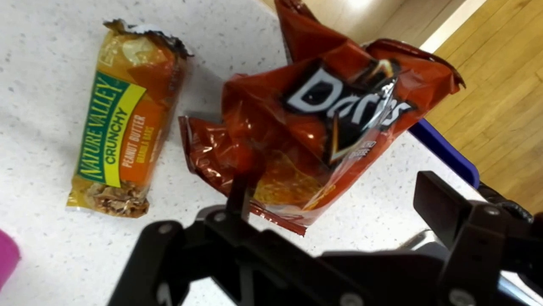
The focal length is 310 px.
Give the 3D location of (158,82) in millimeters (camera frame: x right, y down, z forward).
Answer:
(-58, -36, 157)

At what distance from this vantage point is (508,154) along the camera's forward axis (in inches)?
47.04

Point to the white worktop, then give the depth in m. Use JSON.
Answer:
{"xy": [85, 255], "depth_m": 0.243}

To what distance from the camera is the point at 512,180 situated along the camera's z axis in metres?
1.247

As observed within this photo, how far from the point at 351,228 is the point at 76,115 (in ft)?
0.679

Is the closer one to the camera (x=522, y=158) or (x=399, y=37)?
(x=399, y=37)

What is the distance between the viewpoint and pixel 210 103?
19.2 centimetres

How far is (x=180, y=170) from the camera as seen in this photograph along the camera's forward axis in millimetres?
211

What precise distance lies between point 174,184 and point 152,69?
9.0 centimetres

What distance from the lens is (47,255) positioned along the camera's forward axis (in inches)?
9.48

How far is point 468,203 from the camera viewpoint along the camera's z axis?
5.02 inches

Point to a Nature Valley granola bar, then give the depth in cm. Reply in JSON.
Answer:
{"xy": [123, 127], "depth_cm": 16.7}

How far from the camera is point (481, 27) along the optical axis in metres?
0.983

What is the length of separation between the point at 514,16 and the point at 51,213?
126.4 cm

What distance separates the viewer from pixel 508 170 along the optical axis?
1.228 metres

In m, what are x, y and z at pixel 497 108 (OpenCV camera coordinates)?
(0.799, -0.159, 1.110)

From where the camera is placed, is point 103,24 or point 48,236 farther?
point 48,236

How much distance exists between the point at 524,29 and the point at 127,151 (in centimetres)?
125.8

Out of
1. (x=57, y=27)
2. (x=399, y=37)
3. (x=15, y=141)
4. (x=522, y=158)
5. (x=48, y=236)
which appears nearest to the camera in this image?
(x=57, y=27)
